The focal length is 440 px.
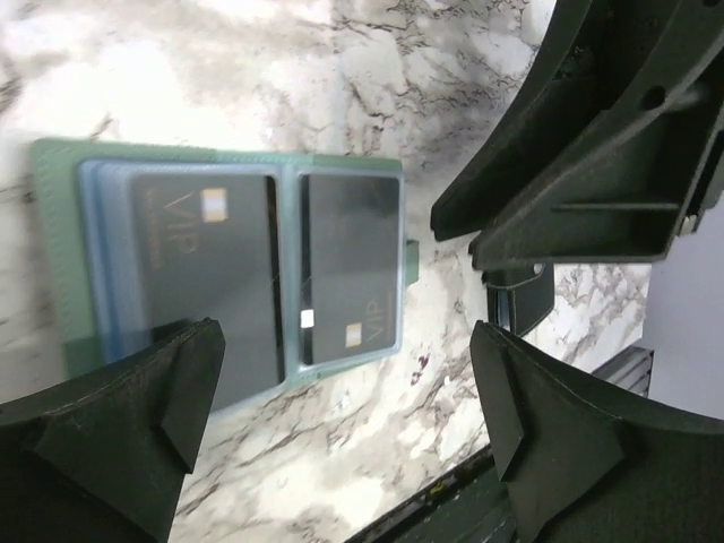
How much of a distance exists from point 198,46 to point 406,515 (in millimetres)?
294

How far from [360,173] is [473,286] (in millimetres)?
143

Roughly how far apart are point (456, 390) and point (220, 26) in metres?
0.257

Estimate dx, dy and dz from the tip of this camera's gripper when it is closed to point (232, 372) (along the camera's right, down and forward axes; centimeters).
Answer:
(-4.4, 1.8, 2.0)

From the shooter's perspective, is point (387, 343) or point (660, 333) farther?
point (660, 333)

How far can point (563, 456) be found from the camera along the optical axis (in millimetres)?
82

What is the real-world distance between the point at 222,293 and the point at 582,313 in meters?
0.411

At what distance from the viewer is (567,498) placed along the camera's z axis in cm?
8.0

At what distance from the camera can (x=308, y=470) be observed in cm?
22.4

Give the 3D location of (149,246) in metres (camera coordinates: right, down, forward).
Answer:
(-0.068, -0.010, 0.139)

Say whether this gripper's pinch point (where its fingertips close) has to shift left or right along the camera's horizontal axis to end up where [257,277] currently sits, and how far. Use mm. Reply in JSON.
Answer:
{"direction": "left", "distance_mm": 35}

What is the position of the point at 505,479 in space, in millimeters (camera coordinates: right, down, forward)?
(37, 53, 116)

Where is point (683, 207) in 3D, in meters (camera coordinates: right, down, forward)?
(0.120, -0.026, 0.166)

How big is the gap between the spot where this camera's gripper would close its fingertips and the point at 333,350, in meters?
0.056

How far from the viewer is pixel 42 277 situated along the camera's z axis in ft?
0.442

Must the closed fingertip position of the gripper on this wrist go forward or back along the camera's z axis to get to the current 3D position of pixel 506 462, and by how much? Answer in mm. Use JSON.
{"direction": "back", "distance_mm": 35}

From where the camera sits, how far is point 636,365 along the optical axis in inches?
25.04

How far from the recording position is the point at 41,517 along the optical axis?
0.068 meters

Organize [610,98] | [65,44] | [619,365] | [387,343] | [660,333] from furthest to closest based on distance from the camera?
[660,333], [619,365], [387,343], [610,98], [65,44]

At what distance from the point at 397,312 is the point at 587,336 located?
1.136ft

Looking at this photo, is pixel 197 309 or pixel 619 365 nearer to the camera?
pixel 197 309

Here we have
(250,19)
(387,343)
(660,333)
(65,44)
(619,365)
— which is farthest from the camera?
(660,333)

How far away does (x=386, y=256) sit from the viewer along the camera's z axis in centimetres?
21.9

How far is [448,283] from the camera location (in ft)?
0.935

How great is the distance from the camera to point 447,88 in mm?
256

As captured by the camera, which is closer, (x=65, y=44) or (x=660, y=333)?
(x=65, y=44)

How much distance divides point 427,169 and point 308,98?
0.088 meters
